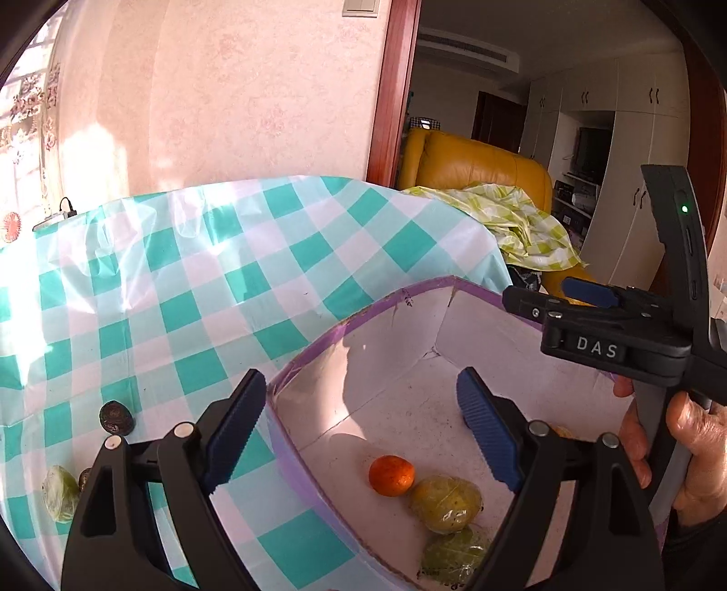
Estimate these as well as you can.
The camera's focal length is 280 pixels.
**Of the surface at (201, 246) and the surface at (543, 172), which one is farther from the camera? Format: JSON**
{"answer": "surface at (543, 172)"}

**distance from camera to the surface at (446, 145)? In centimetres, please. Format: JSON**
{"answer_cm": 115.1}

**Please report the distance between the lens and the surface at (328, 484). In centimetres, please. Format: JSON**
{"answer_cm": 20.1}

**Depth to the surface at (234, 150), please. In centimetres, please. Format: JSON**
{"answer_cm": 65.8}

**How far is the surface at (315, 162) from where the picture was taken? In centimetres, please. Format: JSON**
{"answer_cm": 66.2}

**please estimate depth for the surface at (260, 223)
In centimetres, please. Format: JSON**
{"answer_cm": 43.0}

